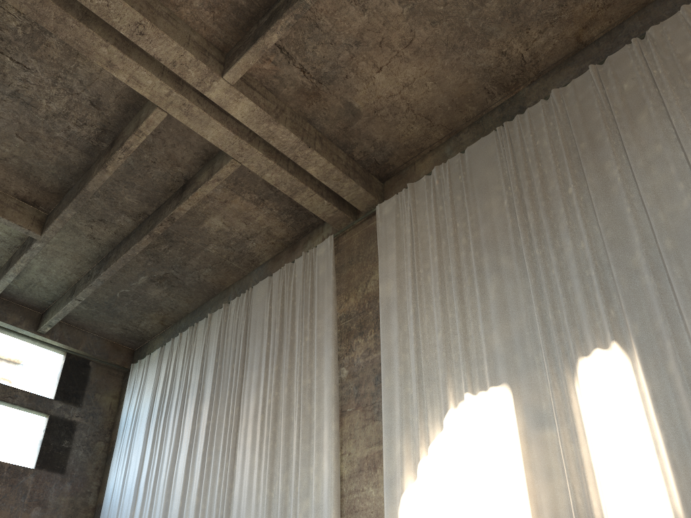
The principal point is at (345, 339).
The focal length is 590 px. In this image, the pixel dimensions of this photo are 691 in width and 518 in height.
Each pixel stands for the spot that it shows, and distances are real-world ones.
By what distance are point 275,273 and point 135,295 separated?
4.13m

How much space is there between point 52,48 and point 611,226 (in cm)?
830

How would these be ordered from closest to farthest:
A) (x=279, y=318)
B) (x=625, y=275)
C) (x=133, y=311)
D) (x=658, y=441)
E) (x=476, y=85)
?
(x=658, y=441) < (x=625, y=275) < (x=476, y=85) < (x=279, y=318) < (x=133, y=311)

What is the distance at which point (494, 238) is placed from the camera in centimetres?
842

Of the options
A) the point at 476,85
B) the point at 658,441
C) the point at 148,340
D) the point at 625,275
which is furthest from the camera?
the point at 148,340

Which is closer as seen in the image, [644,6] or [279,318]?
[644,6]

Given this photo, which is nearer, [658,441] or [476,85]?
[658,441]

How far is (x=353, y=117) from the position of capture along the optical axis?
987cm

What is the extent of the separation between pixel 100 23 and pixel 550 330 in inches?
289

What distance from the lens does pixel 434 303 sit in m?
8.71

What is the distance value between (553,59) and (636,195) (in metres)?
3.14

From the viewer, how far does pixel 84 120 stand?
994cm

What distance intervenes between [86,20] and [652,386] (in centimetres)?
842

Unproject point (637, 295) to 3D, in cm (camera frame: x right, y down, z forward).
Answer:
(324, -49, 658)

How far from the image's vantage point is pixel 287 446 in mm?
9924

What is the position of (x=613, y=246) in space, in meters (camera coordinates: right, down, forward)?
(3.16, -1.09, 6.99)

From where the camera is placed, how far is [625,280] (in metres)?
6.73

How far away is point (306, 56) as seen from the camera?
8936mm

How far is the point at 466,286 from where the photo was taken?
8.45m

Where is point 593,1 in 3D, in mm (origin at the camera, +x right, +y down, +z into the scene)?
(3435, -4686, 8215)

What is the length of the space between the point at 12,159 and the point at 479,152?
26.9ft

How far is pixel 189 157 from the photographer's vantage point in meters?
10.6
